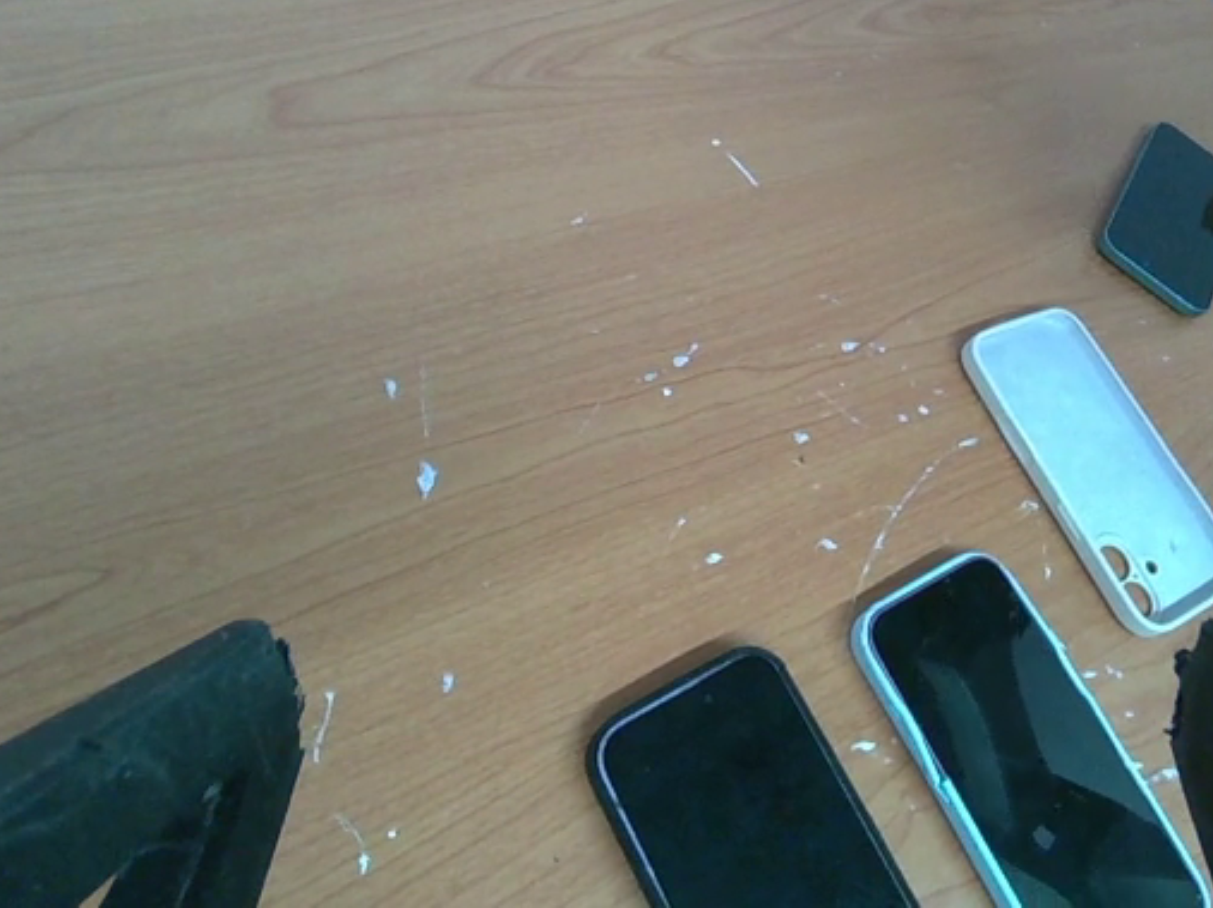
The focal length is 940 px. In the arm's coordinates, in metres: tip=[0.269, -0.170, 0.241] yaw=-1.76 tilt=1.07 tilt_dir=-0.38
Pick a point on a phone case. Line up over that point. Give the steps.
Phone case: pixel (1118, 489)
Going straight down, the gripper lands at: (483, 874)
Offset right in the picture ≈ 0.262 m
Offset up in the picture ≈ 0.161 m
Picture right, in the arm's axes = (cos(yaw), sin(yaw)) = (cos(-1.76), sin(-1.76)) = (-0.188, -0.982)
Picture up, in the arm's axes = (-sin(yaw), cos(yaw)) = (0.982, -0.188)
Move = offset right × picture right + offset up × picture up = 0.262 × (-0.188, -0.982) + 0.161 × (0.982, -0.188) = (0.109, -0.288) m
Target = tip + move = (0.269, -0.170) + (0.109, -0.288) = (0.378, -0.458) m
Distance to move = √(0.109² + (-0.288)²) = 0.308 m
Lined up to begin with (within 0.02 m)? 0.308 ≥ 0.02, so no
